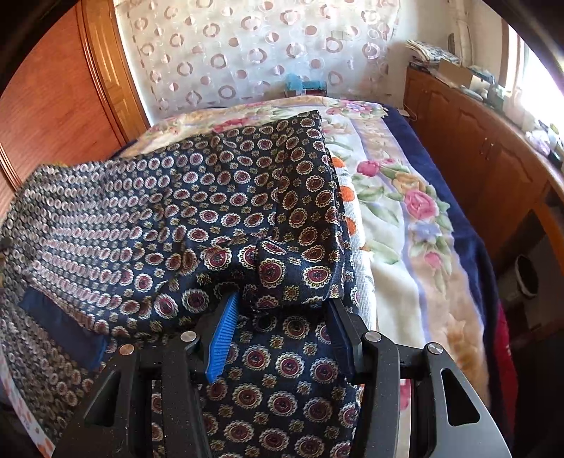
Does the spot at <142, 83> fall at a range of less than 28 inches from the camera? no
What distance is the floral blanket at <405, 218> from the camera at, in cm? It's roughly 50.8 centimeters from the lens.
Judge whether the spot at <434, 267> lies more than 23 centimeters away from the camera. yes
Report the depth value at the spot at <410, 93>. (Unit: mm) Its depth is about 1223 millimeters.
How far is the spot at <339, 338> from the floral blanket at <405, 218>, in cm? The distance is about 53.1 centimeters.
